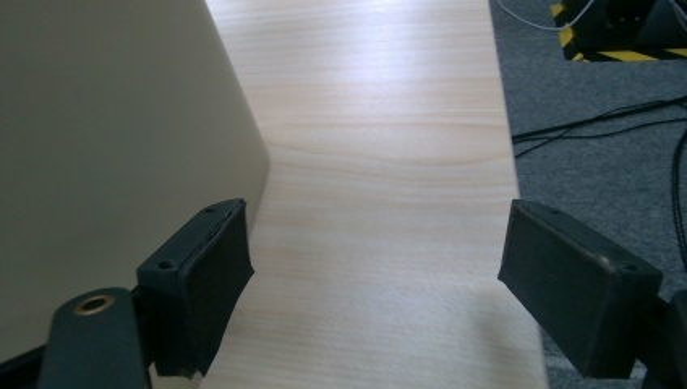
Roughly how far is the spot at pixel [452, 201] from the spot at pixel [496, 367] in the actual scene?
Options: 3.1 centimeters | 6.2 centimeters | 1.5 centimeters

6.2 centimeters

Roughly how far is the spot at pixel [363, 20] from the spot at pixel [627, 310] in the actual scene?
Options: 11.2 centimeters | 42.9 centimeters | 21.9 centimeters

21.9 centimeters

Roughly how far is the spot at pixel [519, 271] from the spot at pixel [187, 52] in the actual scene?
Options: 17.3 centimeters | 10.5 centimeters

10.5 centimeters

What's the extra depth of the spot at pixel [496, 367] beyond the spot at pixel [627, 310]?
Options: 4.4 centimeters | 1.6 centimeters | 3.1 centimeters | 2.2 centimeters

4.4 centimeters

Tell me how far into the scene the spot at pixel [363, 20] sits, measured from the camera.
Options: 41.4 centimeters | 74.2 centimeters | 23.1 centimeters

23.1 centimeters

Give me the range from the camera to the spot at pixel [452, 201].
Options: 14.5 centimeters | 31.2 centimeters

14.5 centimeters

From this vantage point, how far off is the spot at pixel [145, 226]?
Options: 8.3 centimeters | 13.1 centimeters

8.3 centimeters

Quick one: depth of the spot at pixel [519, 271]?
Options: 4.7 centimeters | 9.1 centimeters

9.1 centimeters

